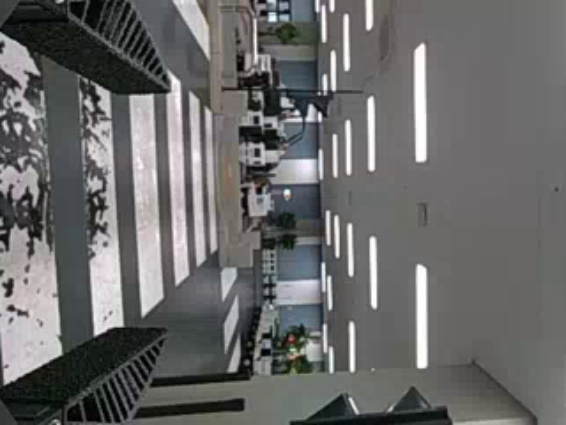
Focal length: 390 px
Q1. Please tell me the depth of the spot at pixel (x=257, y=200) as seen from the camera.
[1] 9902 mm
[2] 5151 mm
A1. [1] 9902 mm

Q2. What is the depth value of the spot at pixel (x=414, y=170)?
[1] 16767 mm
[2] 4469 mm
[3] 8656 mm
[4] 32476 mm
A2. [2] 4469 mm

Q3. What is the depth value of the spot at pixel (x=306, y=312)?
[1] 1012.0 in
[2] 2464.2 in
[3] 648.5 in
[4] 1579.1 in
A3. [3] 648.5 in

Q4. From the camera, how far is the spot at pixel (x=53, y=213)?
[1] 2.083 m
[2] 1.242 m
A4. [1] 2.083 m

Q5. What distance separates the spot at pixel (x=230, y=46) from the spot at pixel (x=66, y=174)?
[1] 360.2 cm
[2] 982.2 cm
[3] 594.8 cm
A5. [3] 594.8 cm

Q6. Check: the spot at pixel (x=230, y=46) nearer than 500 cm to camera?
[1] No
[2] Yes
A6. [1] No

